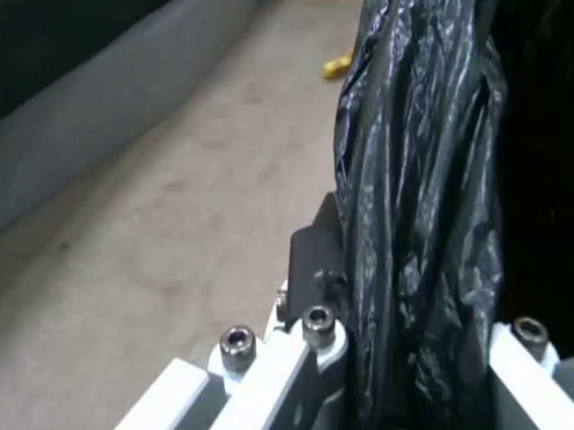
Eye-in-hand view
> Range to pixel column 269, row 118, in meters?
0.906m.
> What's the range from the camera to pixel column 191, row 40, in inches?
39.9in.
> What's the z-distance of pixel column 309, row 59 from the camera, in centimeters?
108.8cm.
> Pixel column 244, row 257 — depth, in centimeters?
62.7cm.
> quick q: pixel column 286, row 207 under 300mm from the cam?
Nope.
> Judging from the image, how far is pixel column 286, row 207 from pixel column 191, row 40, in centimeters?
51.1cm.
